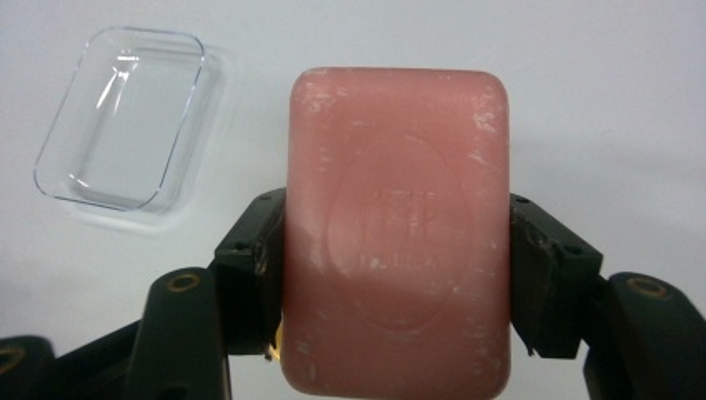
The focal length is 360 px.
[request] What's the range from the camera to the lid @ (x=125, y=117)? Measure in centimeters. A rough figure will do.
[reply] Estimated at 28 cm.
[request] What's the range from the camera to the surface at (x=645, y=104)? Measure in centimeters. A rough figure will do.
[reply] Estimated at 24 cm.
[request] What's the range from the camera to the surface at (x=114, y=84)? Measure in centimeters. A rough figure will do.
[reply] Estimated at 29 cm.
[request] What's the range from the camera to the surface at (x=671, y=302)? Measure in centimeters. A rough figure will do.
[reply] Estimated at 6 cm.
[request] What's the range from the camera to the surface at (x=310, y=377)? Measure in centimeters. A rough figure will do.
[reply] Estimated at 8 cm.
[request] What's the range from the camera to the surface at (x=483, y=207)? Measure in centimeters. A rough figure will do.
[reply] Estimated at 8 cm.
